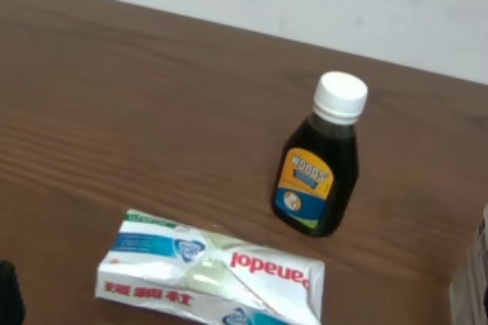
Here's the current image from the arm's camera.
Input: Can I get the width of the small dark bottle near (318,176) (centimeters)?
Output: About 4.6 centimeters
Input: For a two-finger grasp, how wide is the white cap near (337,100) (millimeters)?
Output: About 30 millimeters
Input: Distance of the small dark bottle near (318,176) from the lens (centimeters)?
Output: About 31.5 centimeters
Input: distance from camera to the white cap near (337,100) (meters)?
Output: About 0.290 meters
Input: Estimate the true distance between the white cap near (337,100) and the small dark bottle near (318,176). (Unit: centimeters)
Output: About 5.5 centimeters
